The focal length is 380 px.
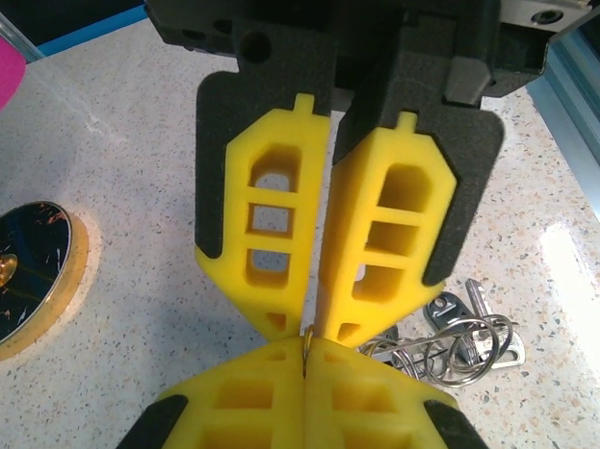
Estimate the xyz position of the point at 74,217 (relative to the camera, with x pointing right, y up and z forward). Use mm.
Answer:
(-221, 7, 365)

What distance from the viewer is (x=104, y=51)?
54.4cm

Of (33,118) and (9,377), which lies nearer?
(9,377)

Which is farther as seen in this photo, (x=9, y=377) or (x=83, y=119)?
(x=83, y=119)

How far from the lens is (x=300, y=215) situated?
80mm

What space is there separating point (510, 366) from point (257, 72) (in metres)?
0.21

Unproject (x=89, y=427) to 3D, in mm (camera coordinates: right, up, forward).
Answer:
(-149, -143, 262)

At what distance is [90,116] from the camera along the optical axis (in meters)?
0.47

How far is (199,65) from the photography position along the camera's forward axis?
1.456ft

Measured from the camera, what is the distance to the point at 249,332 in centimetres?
26.0

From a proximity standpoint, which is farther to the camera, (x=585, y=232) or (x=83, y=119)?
(x=83, y=119)

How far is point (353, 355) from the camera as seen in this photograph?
8.1cm

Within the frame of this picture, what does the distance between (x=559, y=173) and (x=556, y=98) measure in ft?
0.24

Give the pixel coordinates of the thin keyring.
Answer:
(306, 342)

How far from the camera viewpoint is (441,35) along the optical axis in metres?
0.07

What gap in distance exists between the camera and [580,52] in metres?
0.29
